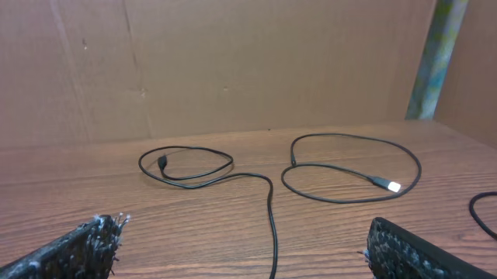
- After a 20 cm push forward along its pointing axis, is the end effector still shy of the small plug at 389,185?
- Yes
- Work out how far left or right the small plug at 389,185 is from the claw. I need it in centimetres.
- Right 23.1 cm
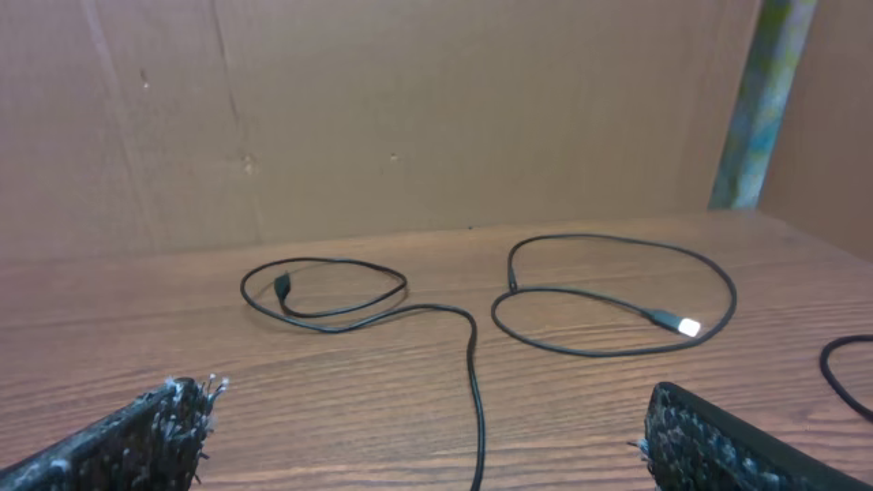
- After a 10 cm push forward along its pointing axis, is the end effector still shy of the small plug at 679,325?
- Yes
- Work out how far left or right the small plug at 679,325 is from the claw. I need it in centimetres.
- Right 22.8 cm
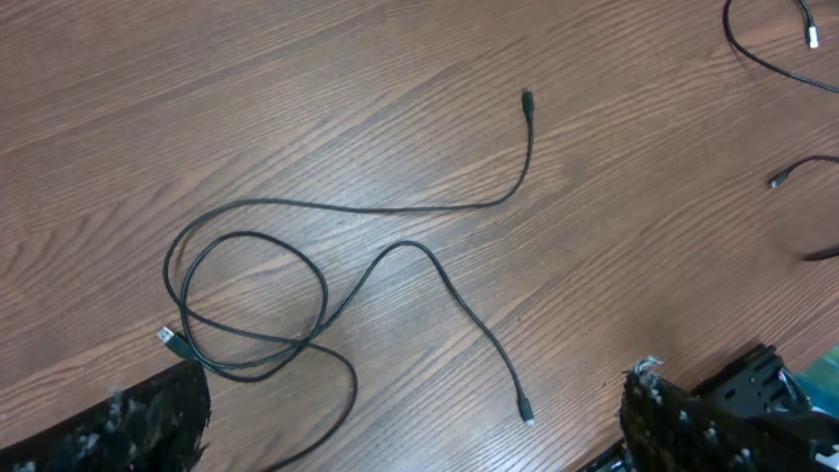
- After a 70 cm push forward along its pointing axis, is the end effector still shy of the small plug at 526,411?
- No
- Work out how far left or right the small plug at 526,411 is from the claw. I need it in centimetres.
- Right 11.9 cm
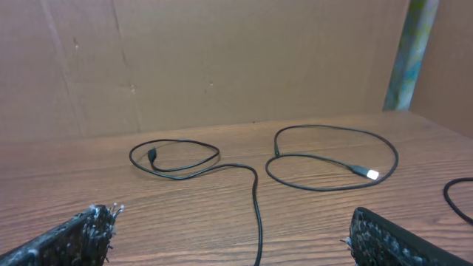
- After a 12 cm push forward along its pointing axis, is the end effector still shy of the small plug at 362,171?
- Yes
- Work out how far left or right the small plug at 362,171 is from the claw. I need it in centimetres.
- Right 21.9 cm
